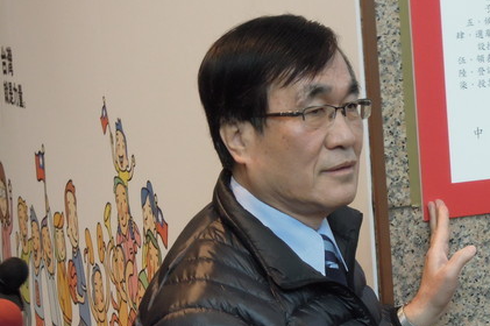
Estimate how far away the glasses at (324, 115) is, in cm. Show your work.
Edges: (266, 118), (371, 102)
True span ≈ 13.5 cm
Span in pixels = √((371 − 266)² + (118 − 102)²) = 106 px
Focal length ≈ 2010 px
Distance = focal length × true span ÷ span in pixels = 2010 × 13.5 ÷ 106 = 256.0 cm
